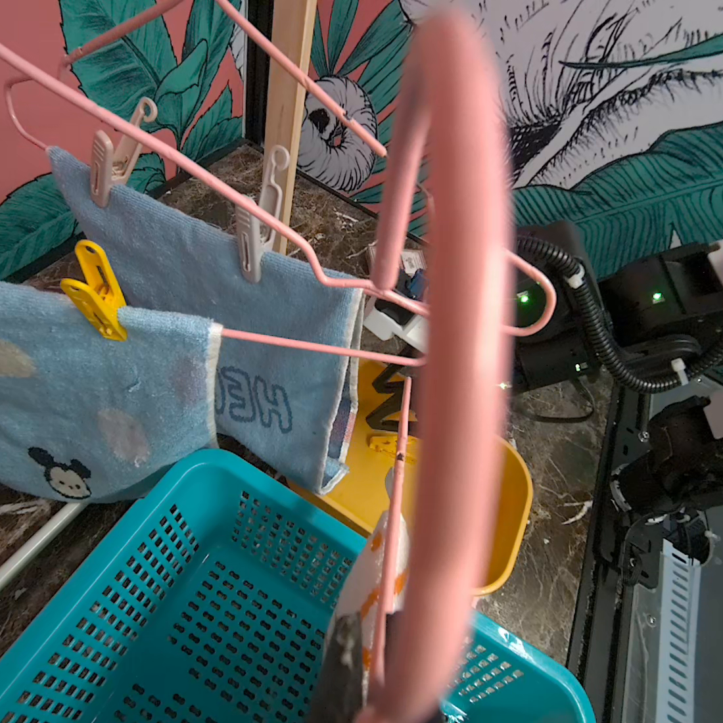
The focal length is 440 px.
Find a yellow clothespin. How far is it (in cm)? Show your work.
Location: (101, 300)
Edge pixels: (74, 303), (118, 284)
Size in pixels = √((118 − 74)² + (303 − 284)²) = 48 px
Physical size ≈ 2.2 cm
Distance = focal length × physical size / size in pixels = 440 × 2.2 / 48 = 20.2 cm
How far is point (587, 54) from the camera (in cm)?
55.2
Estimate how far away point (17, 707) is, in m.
0.254
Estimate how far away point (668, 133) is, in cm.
56.1
